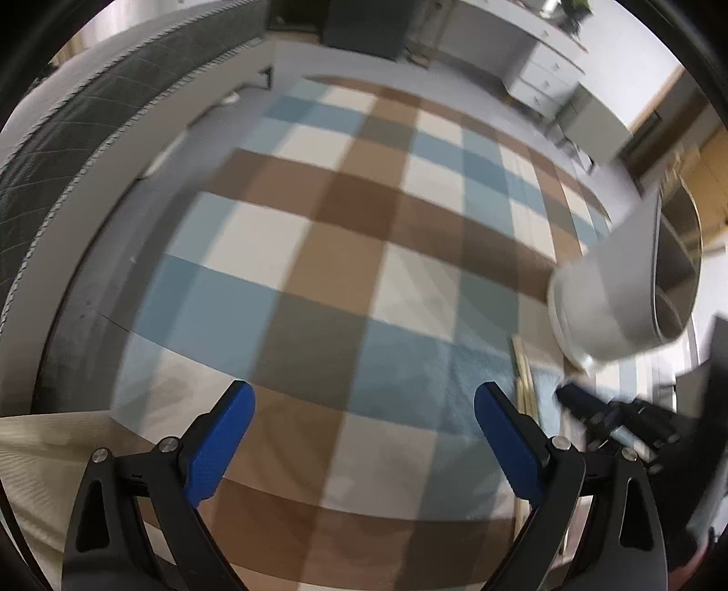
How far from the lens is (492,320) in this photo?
0.680 feet

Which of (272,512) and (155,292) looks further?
(155,292)

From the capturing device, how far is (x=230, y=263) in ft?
0.590

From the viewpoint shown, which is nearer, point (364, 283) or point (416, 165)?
point (364, 283)

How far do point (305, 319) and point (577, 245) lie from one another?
34.6cm

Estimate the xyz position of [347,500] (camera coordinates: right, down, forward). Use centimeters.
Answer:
(-1.0, 11.5, 14.2)

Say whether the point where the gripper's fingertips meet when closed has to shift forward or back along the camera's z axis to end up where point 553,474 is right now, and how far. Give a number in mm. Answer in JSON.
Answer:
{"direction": "back", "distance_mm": 77}

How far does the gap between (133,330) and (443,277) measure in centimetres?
23.5

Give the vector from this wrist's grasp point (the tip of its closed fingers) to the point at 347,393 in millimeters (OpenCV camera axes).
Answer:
(-9, 16, 36)

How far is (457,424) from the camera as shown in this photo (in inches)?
6.79

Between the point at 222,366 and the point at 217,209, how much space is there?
12.4 centimetres

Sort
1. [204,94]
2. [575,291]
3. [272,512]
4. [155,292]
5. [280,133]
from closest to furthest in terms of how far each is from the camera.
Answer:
[272,512], [155,292], [575,291], [280,133], [204,94]

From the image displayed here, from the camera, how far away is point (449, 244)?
0.226 m

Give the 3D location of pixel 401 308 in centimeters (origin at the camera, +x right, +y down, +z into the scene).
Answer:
(2.7, -0.1, 19.4)

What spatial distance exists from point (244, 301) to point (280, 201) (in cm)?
8.9

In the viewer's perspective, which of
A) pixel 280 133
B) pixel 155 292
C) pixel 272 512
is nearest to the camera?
pixel 272 512

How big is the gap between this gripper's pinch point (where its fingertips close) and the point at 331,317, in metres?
0.063

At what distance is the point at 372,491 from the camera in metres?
0.147

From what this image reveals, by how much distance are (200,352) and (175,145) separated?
86.9 centimetres

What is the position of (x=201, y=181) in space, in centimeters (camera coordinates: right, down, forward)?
(-42.9, -34.4, 60.0)

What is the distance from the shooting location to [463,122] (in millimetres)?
324

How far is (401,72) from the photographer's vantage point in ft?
3.603

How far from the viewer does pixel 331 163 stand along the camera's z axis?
233mm

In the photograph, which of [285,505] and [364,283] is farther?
[364,283]

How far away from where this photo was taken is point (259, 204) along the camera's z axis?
0.662ft

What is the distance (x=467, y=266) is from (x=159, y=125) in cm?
72.4

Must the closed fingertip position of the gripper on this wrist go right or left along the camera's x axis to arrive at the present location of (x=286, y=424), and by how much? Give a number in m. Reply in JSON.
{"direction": "left", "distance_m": 0.045}
